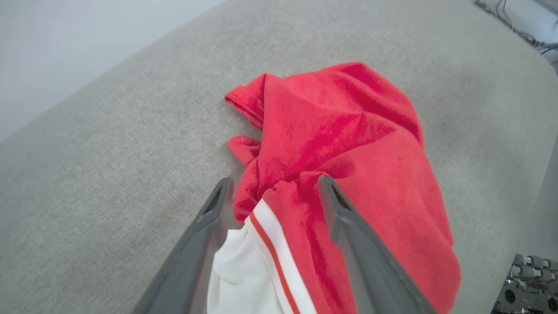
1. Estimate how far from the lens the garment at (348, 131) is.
16.1cm
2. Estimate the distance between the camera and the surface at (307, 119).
15.8cm
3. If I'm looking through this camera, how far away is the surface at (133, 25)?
35.6cm
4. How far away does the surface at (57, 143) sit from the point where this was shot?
20.7cm
